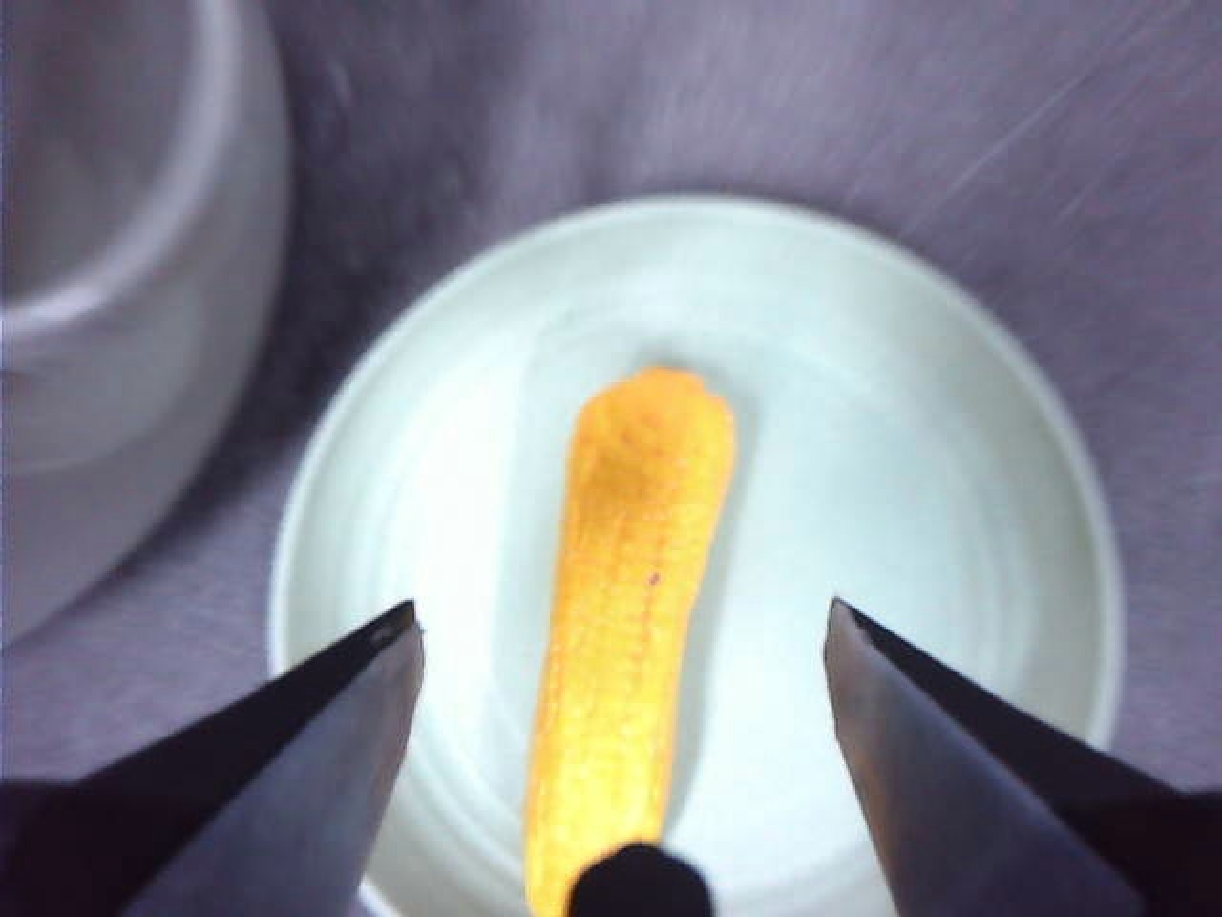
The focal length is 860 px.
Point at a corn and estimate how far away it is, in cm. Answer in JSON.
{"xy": [631, 612], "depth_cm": 19.2}
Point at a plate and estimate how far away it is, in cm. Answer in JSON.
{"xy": [917, 423], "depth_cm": 22.9}
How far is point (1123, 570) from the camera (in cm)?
23.5
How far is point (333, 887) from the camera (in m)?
0.10
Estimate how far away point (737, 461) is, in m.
0.23
